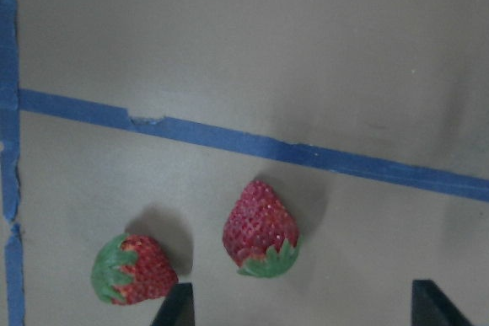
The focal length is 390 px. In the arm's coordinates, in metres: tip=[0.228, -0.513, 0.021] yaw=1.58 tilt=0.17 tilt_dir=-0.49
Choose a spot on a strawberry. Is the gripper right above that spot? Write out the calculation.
Strawberry: at (260, 227)
Going straight down, the gripper lands at: (301, 261)
Gap right in the image ≈ -0.016 m
Gap up in the image ≈ 0.030 m
Image right, in the arm's axes = (cos(yaw), sin(yaw)) = (cos(1.58), sin(1.58)) = (-0.009, 1.000)
Image up, in the arm's axes = (-sin(yaw), cos(yaw)) = (-1.000, -0.009)
Move = gap right * image right + gap up * image up = -0.016 * (-0.009, 1.000) + 0.030 * (-1.000, -0.009) = (-0.030, -0.016) m
Goal = tip + move = (0.228, -0.513) + (-0.030, -0.016) = (0.198, -0.529) m
Length of the move = sqrt((-0.030)^2 + (-0.016)^2) = 0.034 m
Lined up (within 0.02 m)? 0.034 >= 0.02, so no
